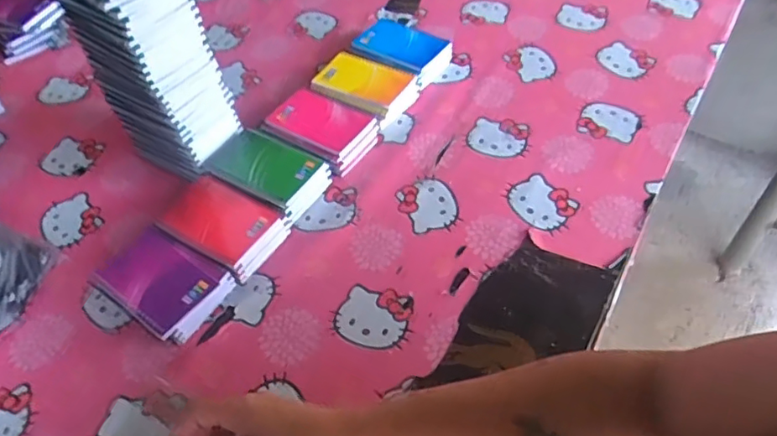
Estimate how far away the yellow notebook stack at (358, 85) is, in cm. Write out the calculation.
Edges: (328, 62), (408, 107)
Real span ~ 13.3 cm
Apparent span = sqrt((408 - 328)**2 + (107 - 62)**2) = 92 px
Focal length ~ 580 px
Depth = focal length * real span / apparent span = 580 * 13.3 / 92 = 83.8 cm
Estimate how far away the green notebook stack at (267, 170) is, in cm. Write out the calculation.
Edges: (225, 142), (319, 198)
Real span ~ 14.1 cm
Apparent span = sqrt((319 - 225)**2 + (198 - 142)**2) = 109 px
Depth = focal length * real span / apparent span = 580 * 14.1 / 109 = 75.0 cm
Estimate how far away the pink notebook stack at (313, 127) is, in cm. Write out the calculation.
Edges: (283, 102), (366, 153)
Real span ~ 13.4 cm
Apparent span = sqrt((366 - 283)**2 + (153 - 102)**2) = 97 px
Depth = focal length * real span / apparent span = 580 * 13.4 / 97 = 80.1 cm
